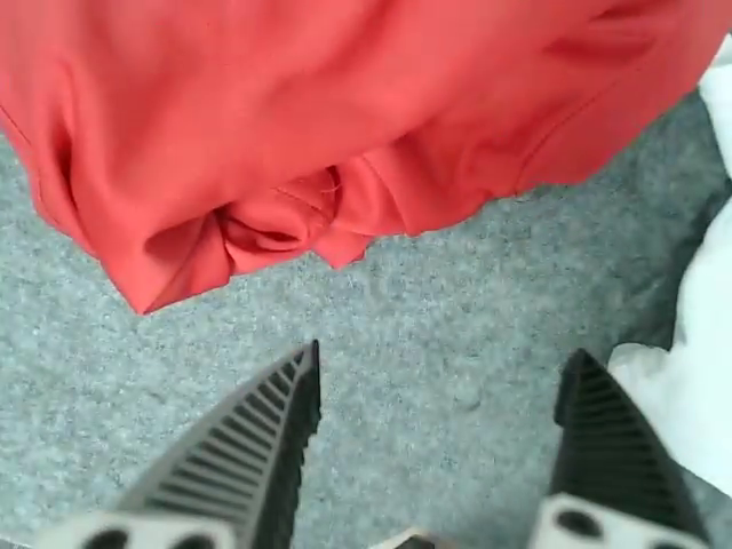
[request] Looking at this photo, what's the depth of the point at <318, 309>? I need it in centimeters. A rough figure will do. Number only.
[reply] 22
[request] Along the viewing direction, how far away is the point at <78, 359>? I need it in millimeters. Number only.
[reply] 232
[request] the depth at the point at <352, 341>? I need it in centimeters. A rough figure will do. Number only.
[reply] 23
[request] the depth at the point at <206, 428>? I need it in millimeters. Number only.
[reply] 96
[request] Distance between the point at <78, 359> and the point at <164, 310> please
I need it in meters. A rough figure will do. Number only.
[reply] 0.05
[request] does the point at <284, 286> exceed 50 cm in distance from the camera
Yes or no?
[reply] no
